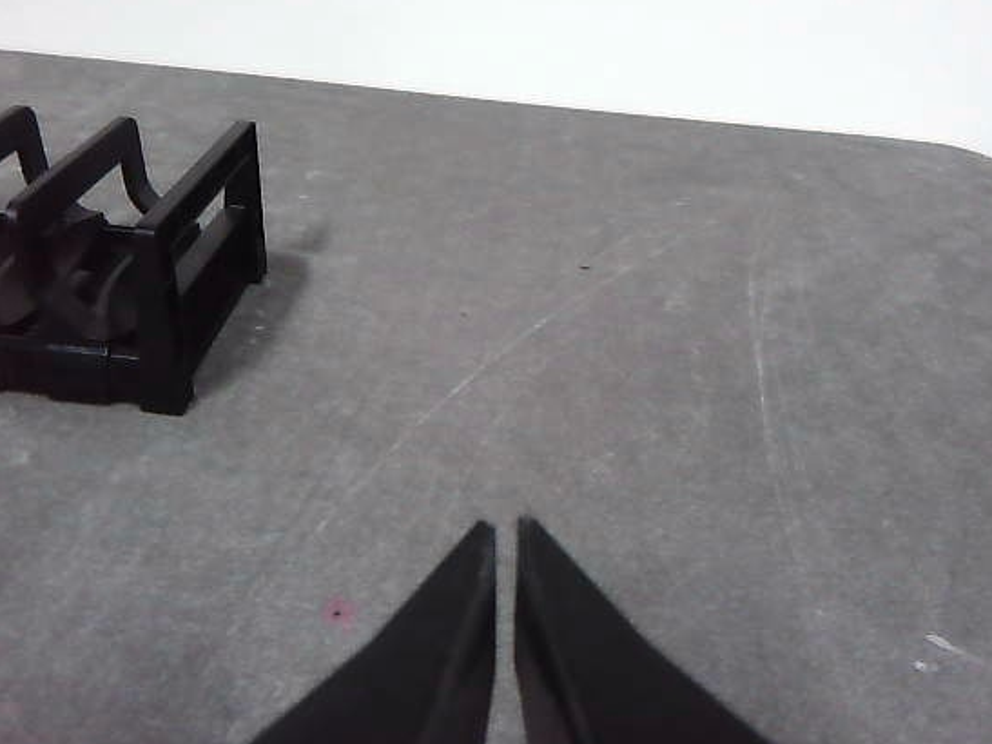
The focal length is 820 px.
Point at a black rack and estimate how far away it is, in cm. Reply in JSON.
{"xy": [38, 298], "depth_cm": 30.3}
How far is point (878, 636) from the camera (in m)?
0.262
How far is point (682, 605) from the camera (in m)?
0.264
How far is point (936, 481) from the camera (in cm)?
32.8
